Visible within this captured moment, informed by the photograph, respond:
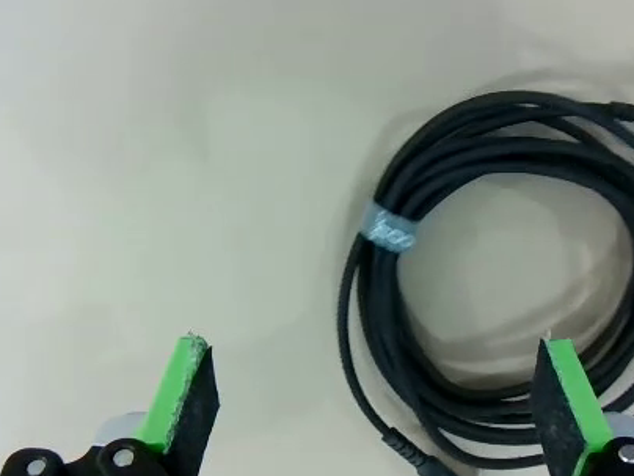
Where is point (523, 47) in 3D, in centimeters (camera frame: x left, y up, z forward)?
(-7.3, 6.7, 18.4)

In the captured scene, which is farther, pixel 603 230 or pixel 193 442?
pixel 603 230

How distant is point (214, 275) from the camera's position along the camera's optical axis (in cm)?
22.2

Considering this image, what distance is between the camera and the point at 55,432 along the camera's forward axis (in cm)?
25.8

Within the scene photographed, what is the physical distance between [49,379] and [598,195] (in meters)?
0.256

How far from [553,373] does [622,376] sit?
115mm

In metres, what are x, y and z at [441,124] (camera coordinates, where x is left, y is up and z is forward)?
(-0.042, 0.038, 0.184)

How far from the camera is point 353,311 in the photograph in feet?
0.706

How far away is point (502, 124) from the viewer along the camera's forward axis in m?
0.183

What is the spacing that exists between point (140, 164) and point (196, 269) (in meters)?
0.047

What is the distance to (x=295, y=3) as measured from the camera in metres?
0.193

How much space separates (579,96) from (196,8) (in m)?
0.145

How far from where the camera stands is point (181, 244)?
22.1 cm

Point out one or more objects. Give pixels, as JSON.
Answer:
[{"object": "pale blue-grey tie", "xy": [385, 230]}]

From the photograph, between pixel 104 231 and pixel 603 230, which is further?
pixel 104 231

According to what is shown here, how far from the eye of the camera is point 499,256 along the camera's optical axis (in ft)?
0.664

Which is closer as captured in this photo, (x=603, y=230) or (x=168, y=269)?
(x=603, y=230)

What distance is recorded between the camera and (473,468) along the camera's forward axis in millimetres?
227
